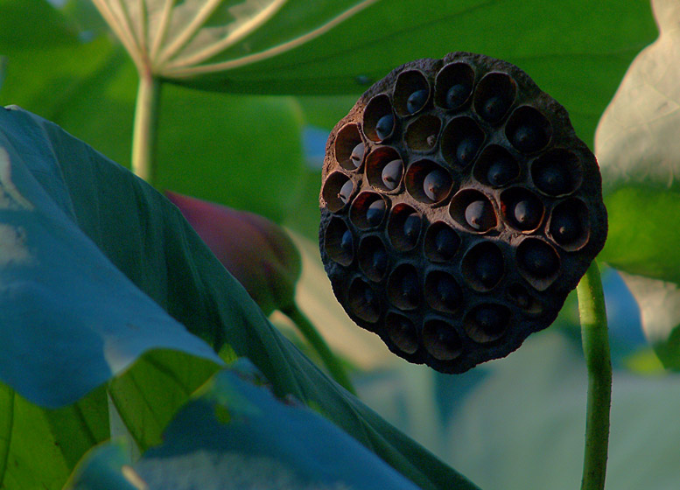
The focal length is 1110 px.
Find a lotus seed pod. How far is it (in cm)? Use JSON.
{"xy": [459, 210], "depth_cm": 35.0}
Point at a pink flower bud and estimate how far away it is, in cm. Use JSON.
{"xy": [246, 248], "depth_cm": 46.1}
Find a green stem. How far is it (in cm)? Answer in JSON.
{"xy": [145, 126], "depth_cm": 50.2}
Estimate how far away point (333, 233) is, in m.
0.375
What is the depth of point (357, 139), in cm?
36.7
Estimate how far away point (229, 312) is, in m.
0.352
